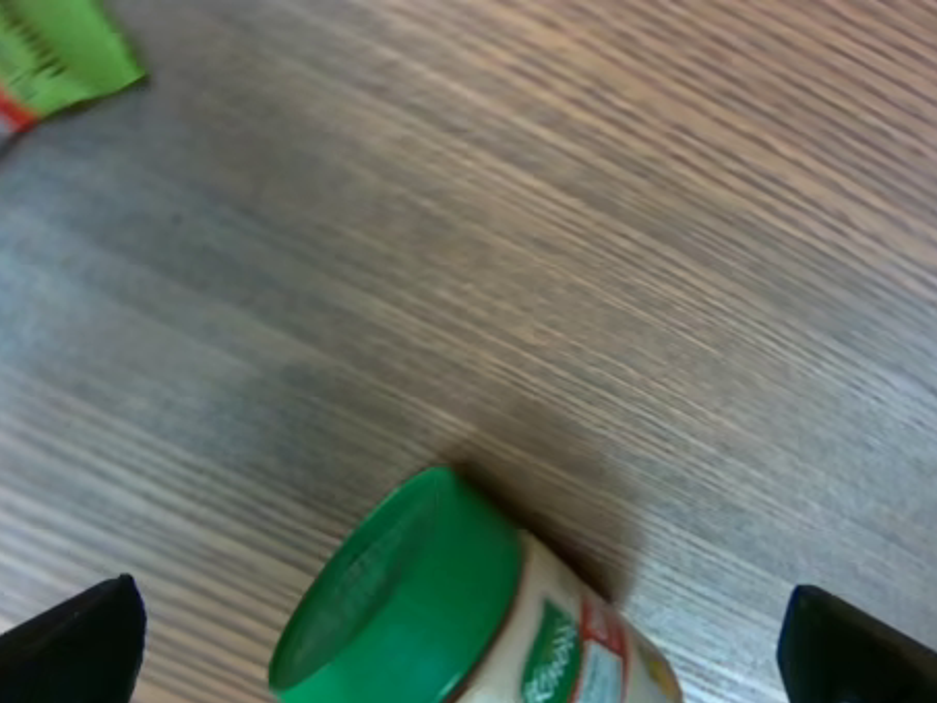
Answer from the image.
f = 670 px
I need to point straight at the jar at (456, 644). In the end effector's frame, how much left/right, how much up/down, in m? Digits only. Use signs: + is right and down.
(-0.001, 0.024)
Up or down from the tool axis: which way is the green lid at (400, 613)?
down
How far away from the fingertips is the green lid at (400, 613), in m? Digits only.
0.032
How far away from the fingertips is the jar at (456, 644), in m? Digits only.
0.030
